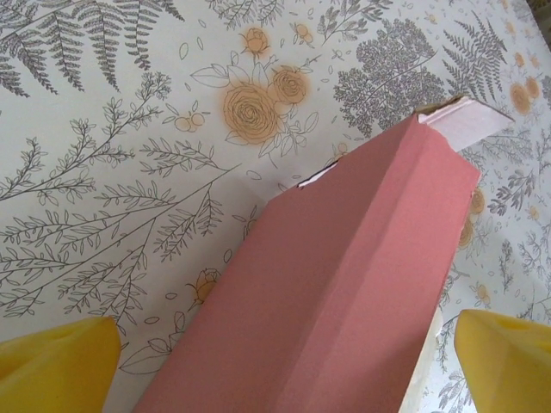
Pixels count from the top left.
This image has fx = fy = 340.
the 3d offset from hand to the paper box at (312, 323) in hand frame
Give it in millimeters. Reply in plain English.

To touch the paper box at (312, 323), the robot must shift its gripper 6 millimeters to the right, 17 millimeters up and 15 millimeters back.

